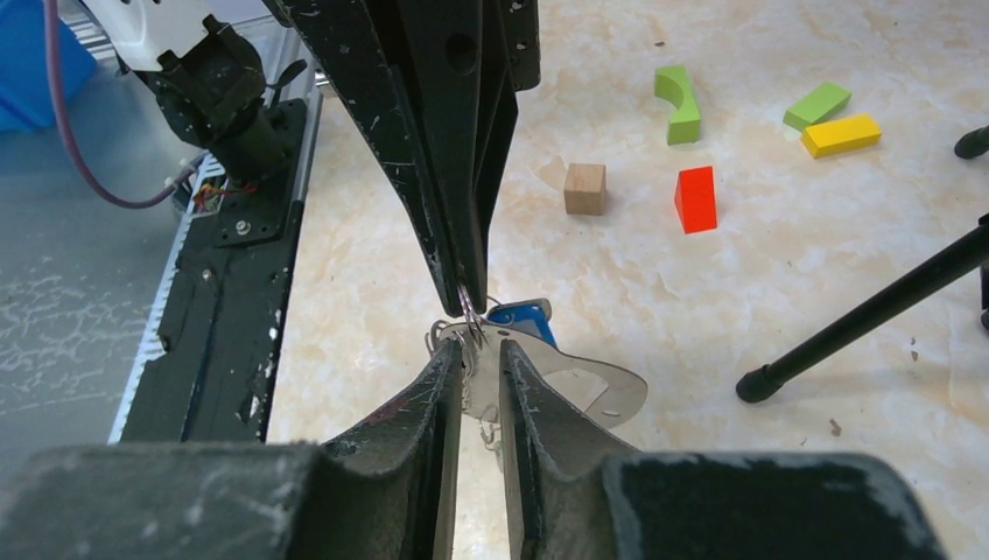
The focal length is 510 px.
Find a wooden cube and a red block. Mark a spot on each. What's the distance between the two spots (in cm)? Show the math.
Wooden cube: pixel (586, 189), depth ≈ 39.9 cm
Red block: pixel (695, 198), depth ≈ 38.7 cm
Offset across the image ≈ 8.3 cm
Depth offset = 39.9 - 38.7 = 1.2 cm
Distance = √(offset across the image² + depth offset²) = √(8.3² + 1.2²) = 8.4 cm
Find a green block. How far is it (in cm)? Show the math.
Position in the image: (826, 99)
Opposite edges: (790, 126), (842, 88)
Size in the image = √((842 - 790)² + (126 - 88)²) = 64 px
Physical size ≈ 5.5 cm
Distance = focal length · physical size / size in the image = 510 · 5.5 / 64 = 43.8 cm
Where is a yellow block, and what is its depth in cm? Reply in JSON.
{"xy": [842, 134], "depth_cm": 40.1}
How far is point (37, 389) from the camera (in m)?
0.427
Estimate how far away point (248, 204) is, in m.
0.493
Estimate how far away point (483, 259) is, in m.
0.160
